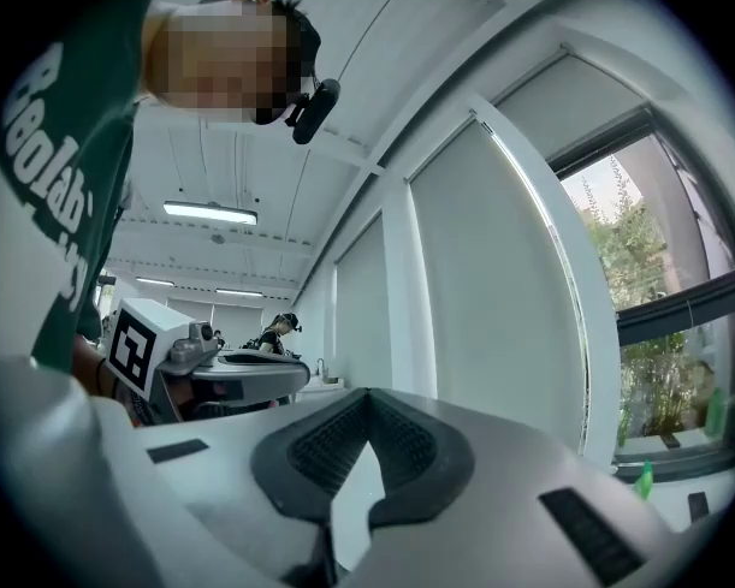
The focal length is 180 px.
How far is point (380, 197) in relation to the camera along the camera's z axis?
154.7 centimetres

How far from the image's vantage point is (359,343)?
1.783 metres

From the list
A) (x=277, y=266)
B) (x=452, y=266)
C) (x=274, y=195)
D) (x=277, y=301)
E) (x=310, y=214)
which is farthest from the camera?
(x=277, y=301)

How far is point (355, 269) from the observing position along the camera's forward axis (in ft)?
6.820

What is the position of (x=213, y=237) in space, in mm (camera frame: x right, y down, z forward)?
(-1834, -680, 1757)

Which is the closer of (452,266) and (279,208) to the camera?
(452,266)

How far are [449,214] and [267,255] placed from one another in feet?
9.363

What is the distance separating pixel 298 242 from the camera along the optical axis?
2608 millimetres

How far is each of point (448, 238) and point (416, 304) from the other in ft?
1.469

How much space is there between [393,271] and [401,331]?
0.402m

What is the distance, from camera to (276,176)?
1527 millimetres

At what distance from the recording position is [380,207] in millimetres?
1639

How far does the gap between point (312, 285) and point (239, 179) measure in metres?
2.027

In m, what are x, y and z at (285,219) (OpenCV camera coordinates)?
(-1.040, -0.949, 2.120)

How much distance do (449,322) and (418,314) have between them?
0.618 ft

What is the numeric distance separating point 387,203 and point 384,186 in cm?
20.1

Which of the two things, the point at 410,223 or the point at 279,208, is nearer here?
the point at 410,223

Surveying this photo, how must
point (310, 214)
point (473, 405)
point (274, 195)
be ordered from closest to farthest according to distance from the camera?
point (473, 405)
point (274, 195)
point (310, 214)

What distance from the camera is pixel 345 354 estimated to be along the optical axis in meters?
2.017

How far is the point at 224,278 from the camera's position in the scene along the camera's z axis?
126.69 inches

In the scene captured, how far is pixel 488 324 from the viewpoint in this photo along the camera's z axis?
2.459 feet

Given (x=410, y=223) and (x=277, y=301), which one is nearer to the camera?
(x=410, y=223)

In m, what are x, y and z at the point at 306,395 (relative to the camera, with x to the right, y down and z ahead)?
(-0.540, 0.880, 1.426)
